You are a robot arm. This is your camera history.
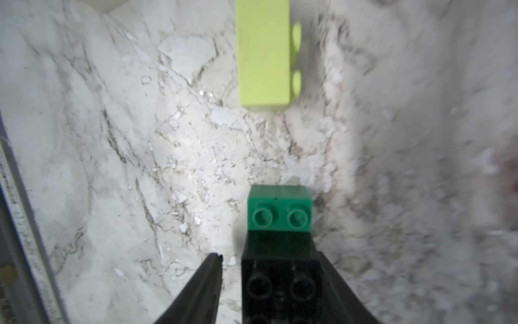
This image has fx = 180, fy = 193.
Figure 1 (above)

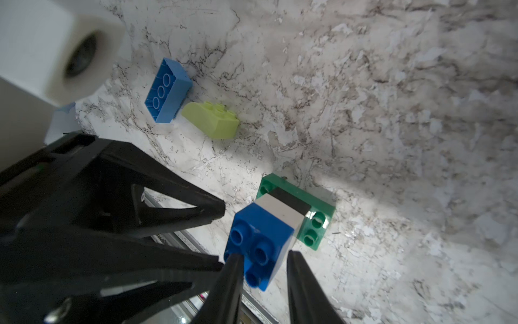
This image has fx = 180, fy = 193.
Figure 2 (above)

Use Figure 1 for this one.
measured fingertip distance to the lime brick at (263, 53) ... 9cm
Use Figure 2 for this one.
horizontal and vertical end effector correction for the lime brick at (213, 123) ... Left 4cm, up 4cm
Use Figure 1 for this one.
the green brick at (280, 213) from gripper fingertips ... 3cm
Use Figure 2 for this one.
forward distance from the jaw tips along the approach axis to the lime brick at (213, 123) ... 10cm
